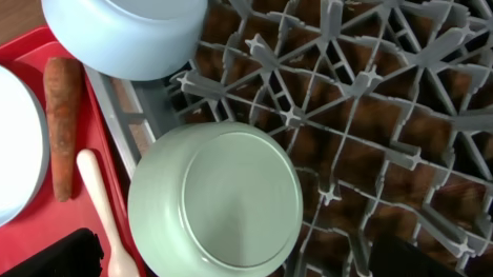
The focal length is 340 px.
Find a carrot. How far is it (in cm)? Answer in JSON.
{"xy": [62, 78], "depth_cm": 32.1}
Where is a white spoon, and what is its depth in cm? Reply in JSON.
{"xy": [123, 271], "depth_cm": 32.6}
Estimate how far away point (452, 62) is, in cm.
25.4
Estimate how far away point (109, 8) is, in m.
0.20
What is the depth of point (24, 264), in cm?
7.0
